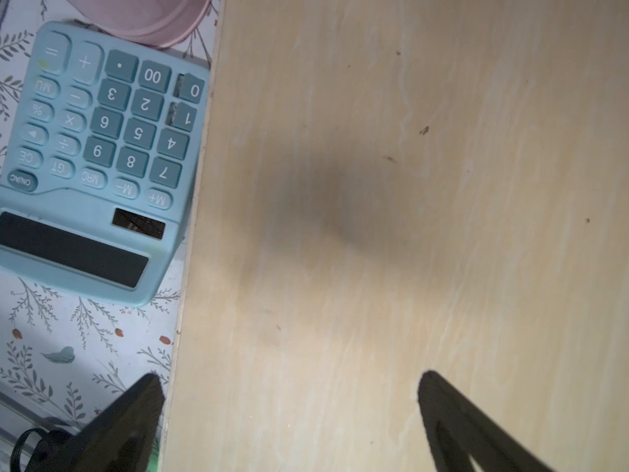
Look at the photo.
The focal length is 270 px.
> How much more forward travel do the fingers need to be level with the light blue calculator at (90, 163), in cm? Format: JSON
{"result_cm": 10.6}
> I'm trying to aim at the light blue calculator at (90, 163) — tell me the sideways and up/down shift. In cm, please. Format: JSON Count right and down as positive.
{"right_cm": -12.4, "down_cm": -5.1}
